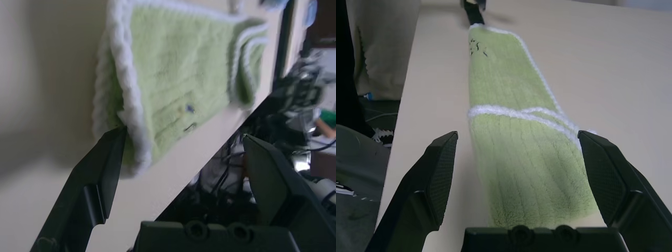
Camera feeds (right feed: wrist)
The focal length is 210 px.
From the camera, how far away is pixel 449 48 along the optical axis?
1.167 feet

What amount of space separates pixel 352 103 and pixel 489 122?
2.330 feet

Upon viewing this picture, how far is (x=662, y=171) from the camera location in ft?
0.73

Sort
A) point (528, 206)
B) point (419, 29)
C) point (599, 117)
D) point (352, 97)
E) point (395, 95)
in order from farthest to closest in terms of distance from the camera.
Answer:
point (395, 95) → point (352, 97) → point (419, 29) → point (599, 117) → point (528, 206)

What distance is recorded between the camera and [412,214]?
0.08 m

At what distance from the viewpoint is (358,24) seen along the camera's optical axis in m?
1.23

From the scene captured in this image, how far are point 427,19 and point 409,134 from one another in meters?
0.31

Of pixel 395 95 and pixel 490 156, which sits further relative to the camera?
pixel 395 95

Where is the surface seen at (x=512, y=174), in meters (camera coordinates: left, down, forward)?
(-0.012, 0.047, 0.202)

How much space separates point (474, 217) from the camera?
6.84 inches

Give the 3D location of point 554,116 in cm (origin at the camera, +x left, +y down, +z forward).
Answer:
(-6.7, -1.1, 25.7)

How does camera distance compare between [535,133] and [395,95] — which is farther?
[395,95]

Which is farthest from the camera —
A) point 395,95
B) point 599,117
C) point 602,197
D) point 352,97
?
point 395,95

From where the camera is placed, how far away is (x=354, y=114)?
2.451ft

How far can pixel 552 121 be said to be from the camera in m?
0.25

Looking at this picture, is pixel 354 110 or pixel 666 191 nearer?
pixel 666 191

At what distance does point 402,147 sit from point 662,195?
0.868 ft

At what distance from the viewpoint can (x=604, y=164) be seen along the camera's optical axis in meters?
0.10

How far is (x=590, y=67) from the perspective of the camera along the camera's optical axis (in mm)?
353

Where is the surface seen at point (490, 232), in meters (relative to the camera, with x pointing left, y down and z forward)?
(0.003, 0.034, 0.065)

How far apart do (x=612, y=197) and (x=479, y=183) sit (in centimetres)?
13.0

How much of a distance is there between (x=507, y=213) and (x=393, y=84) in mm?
1427

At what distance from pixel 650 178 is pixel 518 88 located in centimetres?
18.6
